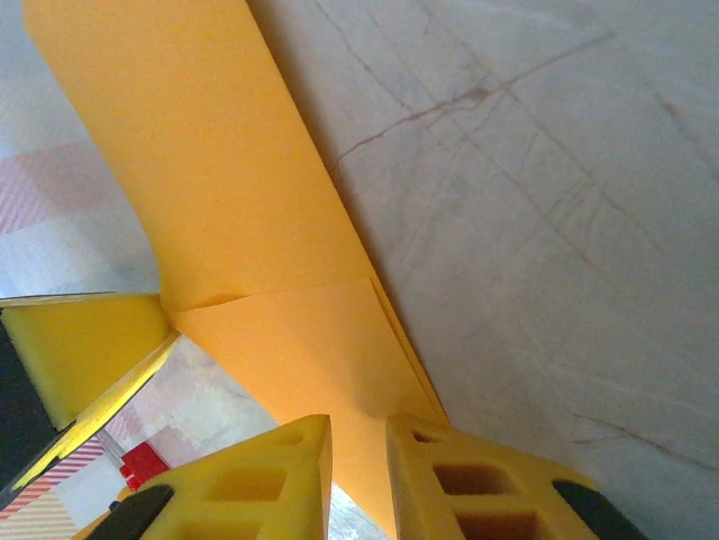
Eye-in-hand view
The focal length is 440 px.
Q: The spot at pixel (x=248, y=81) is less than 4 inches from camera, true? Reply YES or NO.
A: YES
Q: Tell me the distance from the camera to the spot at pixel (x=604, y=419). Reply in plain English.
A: Estimated at 2.3 inches.
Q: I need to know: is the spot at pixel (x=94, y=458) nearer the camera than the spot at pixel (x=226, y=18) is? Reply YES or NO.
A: NO
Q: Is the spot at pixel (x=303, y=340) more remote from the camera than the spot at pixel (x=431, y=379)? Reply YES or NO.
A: YES
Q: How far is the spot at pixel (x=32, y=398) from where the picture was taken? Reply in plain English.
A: Approximately 4.3 inches.
